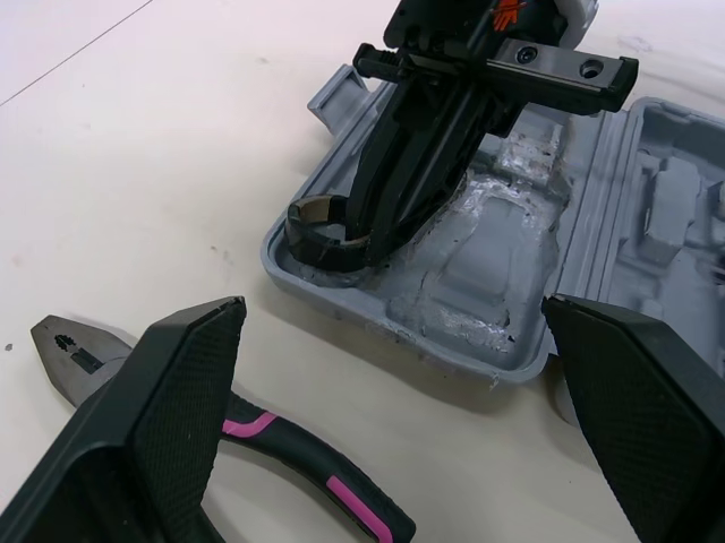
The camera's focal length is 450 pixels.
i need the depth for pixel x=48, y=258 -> The distance between the camera and pixel x=48, y=258 comes out to 8.1 inches.
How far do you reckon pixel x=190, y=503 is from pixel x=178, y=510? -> distance from pixel x=190, y=503 to pixel x=178, y=510 is roughly 0.2 inches
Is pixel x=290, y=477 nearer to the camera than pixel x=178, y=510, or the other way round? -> Weighing pixel x=178, y=510 against pixel x=290, y=477 for camera distance, the nearer is pixel x=178, y=510.
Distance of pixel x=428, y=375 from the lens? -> The picture puts pixel x=428, y=375 at a depth of 6.9 inches.
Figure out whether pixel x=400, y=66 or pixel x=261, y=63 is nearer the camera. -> Of pixel x=261, y=63 and pixel x=400, y=66, nearest the camera position is pixel x=400, y=66.
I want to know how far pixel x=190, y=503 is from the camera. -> Looking through the camera, pixel x=190, y=503 is about 2.8 inches away.
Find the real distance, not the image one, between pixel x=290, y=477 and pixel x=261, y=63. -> The distance separating pixel x=290, y=477 and pixel x=261, y=63 is roughly 9.7 inches.
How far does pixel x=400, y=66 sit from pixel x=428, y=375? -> Going straight from pixel x=428, y=375 to pixel x=400, y=66 covers 4.7 inches.
